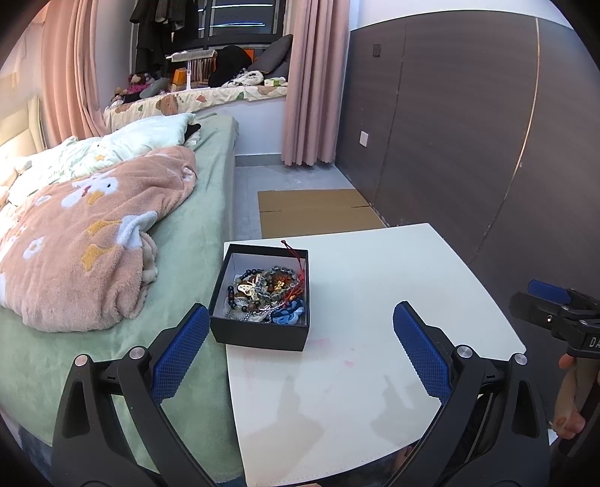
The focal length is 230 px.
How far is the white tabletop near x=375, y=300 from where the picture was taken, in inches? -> Looks like 12.6 inches.
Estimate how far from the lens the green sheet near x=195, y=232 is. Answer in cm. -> The green sheet near x=195, y=232 sits about 41.3 centimeters away.
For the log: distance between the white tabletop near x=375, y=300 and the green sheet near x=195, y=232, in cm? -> Close to 34.2 centimeters.
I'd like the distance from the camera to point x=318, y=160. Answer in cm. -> About 189.5 centimeters from the camera.
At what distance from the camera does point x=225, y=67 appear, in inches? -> Depth: 57.5 inches.
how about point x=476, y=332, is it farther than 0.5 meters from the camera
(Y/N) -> N
